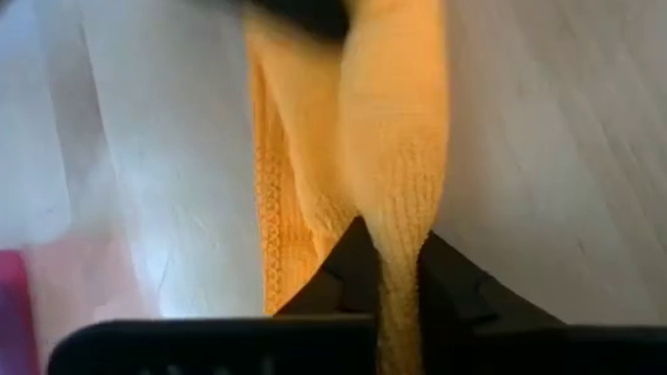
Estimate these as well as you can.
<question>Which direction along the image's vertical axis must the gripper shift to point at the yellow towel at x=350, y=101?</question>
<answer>Shift up, then it points at the yellow towel.</answer>
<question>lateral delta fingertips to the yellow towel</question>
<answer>Should be 0.4 in left.</answer>
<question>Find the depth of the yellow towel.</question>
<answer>Roughly 3.8 in from the viewpoint.</answer>
